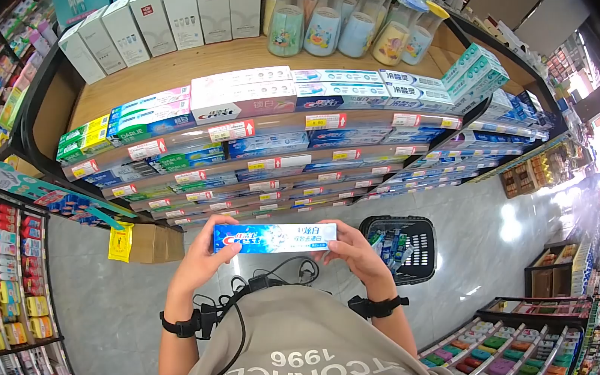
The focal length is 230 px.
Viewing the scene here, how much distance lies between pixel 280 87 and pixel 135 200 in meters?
0.688

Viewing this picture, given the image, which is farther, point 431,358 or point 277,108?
point 431,358

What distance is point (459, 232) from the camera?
1.718 meters

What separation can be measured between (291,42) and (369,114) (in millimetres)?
258

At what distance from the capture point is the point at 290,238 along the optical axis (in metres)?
0.388

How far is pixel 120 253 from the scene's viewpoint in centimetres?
91.2

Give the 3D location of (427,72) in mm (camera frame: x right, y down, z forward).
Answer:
(453, -418, 659)

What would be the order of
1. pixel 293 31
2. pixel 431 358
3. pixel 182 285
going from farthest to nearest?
1. pixel 431 358
2. pixel 293 31
3. pixel 182 285

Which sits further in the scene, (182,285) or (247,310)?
(247,310)

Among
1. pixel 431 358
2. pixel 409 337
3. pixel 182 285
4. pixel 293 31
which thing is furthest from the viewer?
pixel 431 358

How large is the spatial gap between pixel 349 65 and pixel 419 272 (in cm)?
125.7

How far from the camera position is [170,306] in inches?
12.33

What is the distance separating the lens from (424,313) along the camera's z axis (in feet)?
4.850

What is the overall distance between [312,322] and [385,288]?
154 mm

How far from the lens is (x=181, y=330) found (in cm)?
31.3

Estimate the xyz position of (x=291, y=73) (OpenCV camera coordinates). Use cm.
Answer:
(-1.7, -23.8, 43.8)

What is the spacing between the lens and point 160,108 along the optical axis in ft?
1.239

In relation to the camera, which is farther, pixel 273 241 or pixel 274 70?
pixel 274 70

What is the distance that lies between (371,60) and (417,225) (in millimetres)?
1132

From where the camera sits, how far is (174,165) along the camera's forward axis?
1.825 feet

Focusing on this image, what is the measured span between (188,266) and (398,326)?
41.8 cm

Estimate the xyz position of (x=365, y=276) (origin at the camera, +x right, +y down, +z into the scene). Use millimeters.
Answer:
(130, 171, 415)

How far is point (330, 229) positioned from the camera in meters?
0.410
